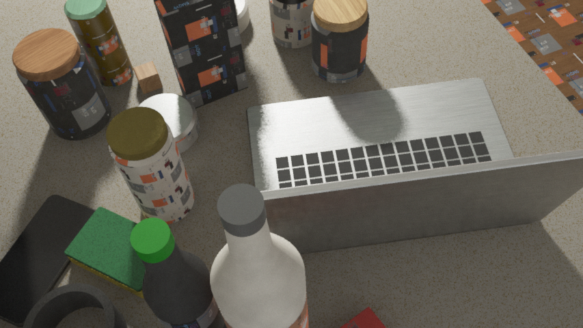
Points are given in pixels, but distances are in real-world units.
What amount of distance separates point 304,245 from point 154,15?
47.5 centimetres

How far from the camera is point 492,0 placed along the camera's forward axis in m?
2.183

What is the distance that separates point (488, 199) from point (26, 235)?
0.524 metres

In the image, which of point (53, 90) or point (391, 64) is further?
point (391, 64)

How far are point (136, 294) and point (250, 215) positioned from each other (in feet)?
1.116

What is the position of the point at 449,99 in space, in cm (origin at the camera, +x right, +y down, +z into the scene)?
(20.9, -8.6, 77.8)

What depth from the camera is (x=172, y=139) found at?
0.616 m

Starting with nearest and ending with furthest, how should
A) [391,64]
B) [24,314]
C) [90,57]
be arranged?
[24,314] → [90,57] → [391,64]

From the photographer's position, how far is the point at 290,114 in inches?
30.53

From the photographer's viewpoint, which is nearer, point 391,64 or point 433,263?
point 433,263

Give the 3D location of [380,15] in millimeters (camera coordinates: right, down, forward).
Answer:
(135, -224, 887)

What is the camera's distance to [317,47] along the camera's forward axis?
0.772 metres

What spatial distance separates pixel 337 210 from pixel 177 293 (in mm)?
159

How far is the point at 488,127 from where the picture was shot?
750 mm

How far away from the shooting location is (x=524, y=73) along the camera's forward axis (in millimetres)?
812

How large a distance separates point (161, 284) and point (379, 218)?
0.222m

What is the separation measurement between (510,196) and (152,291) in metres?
0.347

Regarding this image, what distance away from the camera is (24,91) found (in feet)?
2.740

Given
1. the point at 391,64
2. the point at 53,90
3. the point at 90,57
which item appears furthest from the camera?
the point at 391,64

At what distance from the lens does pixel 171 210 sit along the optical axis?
0.679 meters

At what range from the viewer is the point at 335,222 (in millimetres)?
573

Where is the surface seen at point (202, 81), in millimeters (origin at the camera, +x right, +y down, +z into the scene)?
(-116, -108, 769)
